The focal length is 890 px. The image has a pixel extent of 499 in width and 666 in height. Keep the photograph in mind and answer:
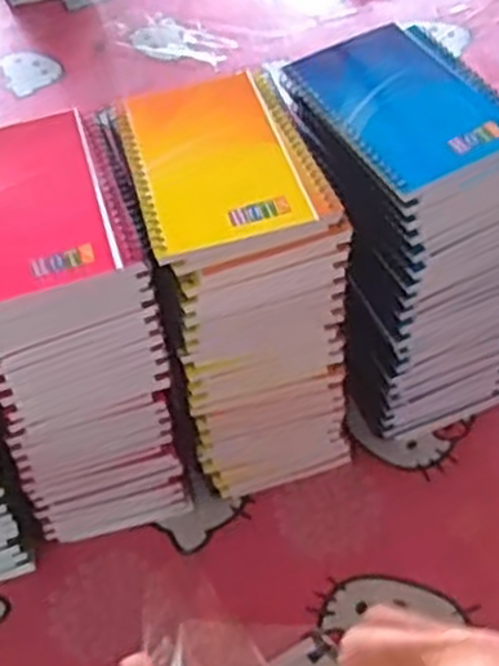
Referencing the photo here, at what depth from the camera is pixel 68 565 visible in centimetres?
56.3

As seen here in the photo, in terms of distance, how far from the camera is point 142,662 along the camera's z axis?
34.9cm

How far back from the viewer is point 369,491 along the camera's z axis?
581 mm

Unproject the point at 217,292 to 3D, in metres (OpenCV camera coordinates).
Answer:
(-0.016, -0.021, 0.455)

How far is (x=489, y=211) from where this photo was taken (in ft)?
1.582

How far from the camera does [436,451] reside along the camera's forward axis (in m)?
0.594

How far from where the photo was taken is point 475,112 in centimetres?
47.1

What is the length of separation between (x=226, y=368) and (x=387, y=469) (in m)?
0.155

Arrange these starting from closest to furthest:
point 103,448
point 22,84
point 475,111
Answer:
point 475,111, point 103,448, point 22,84

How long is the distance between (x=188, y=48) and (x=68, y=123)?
44.8 centimetres

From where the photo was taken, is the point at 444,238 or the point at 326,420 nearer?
the point at 444,238

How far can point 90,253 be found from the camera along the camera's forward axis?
1.405 ft

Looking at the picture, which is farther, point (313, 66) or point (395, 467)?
point (395, 467)

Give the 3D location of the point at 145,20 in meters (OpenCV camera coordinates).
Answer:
(-0.114, -0.338, 0.941)

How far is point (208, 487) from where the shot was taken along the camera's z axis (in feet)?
1.888

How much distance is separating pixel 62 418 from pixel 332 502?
0.609 feet

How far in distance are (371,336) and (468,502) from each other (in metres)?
0.122

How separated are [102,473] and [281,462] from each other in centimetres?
11.2

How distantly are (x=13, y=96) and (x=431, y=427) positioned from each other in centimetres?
53.6

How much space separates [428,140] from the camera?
46.3 centimetres

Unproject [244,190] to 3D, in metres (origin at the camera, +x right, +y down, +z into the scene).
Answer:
(-0.003, -0.073, 0.452)

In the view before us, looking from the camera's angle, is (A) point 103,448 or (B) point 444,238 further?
(A) point 103,448

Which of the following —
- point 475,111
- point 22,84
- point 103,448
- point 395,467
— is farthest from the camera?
point 22,84
